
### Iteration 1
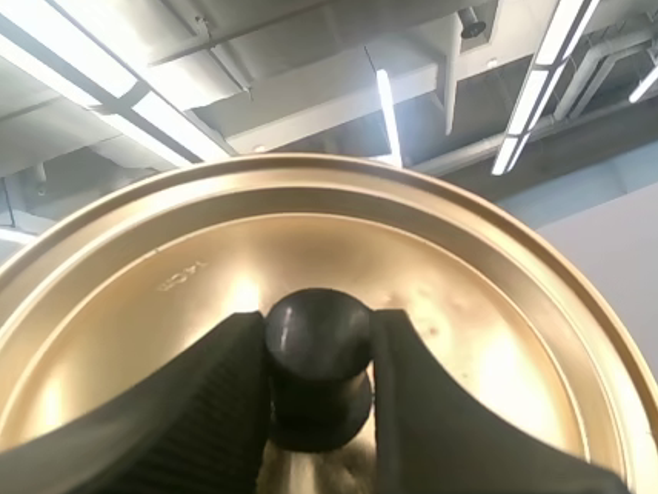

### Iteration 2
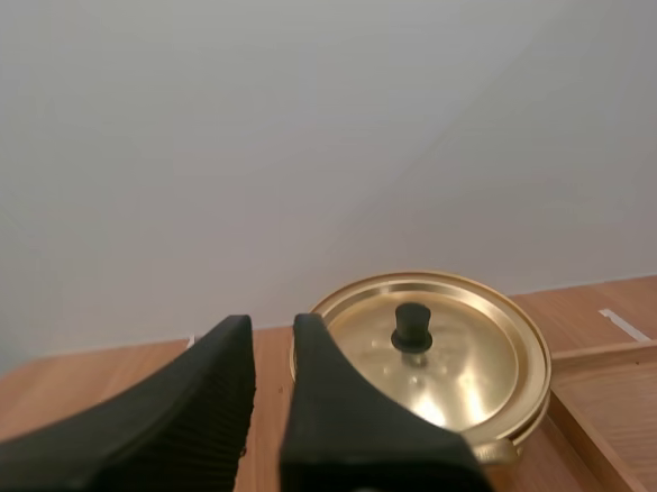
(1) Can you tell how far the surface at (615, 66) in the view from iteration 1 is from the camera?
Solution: 3.81 metres.
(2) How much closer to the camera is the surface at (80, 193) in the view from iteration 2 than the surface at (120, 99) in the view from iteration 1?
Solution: 1.35 metres.
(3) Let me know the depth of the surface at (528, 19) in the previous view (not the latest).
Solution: 2.85 metres.
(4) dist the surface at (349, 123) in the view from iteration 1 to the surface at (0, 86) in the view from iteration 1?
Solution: 2.13 metres.
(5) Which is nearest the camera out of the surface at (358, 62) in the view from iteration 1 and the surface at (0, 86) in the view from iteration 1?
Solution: The surface at (0, 86) in the view from iteration 1.
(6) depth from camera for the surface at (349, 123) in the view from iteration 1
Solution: 3.66 metres.
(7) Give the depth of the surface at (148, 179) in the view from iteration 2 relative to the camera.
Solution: 0.45 metres.
